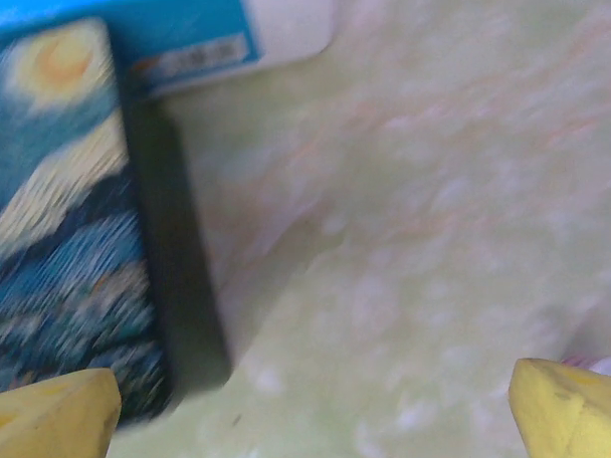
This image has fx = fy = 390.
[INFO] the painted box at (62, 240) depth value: 0.149 m.
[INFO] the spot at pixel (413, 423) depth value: 0.198 m.
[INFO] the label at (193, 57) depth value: 0.228 m.
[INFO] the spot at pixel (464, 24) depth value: 0.260 m.
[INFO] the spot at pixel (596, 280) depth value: 0.208 m.
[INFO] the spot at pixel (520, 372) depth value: 0.089 m.
